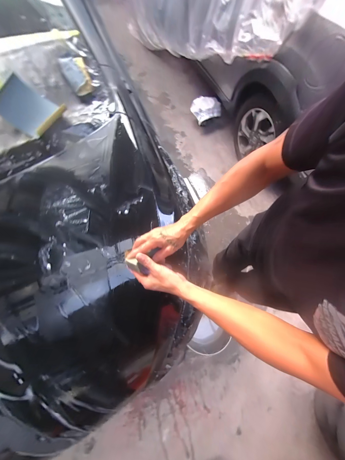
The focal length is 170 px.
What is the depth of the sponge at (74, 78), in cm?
60.8
